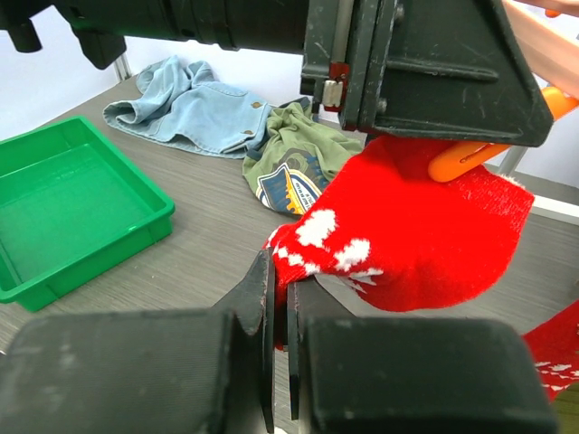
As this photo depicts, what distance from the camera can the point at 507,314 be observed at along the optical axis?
0.488m

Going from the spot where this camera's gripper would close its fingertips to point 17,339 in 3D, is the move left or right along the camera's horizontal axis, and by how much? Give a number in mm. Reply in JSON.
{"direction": "left", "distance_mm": 23}

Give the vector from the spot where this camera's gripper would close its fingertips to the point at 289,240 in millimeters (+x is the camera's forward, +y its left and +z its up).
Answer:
(-35, -2, 10)

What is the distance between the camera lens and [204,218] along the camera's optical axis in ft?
1.973

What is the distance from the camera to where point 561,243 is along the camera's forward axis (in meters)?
0.581

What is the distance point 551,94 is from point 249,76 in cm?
79.4

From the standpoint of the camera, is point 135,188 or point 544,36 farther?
point 135,188

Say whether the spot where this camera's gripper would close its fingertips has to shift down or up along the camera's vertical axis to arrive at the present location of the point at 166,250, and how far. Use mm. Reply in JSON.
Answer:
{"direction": "down", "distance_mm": 35}

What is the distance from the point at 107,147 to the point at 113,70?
482 millimetres

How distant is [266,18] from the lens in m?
0.136

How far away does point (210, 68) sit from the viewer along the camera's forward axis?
0.875 meters

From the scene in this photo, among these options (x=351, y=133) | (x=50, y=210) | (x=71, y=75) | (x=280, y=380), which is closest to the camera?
(x=280, y=380)

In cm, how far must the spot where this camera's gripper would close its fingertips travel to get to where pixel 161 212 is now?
41.9

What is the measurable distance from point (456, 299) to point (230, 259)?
428 millimetres

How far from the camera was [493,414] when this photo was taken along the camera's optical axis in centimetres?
2.8

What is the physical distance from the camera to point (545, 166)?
0.684m

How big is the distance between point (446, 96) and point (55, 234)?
0.619m

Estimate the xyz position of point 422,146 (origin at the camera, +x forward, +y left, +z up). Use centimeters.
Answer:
(14.8, -5.5, 3.0)

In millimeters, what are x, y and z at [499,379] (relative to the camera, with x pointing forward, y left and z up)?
(30, -18, -14)

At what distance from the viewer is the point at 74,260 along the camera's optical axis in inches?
17.98

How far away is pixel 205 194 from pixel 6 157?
1.248ft

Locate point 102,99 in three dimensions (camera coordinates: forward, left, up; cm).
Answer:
(88.0, 47.2, 29.6)

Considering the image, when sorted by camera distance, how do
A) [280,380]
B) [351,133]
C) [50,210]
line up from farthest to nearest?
[351,133]
[50,210]
[280,380]

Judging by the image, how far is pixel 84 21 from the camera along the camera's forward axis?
0.483 ft

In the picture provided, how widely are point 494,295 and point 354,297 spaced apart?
20.5 centimetres

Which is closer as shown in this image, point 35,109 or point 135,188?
point 135,188

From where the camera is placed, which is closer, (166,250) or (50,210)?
(166,250)
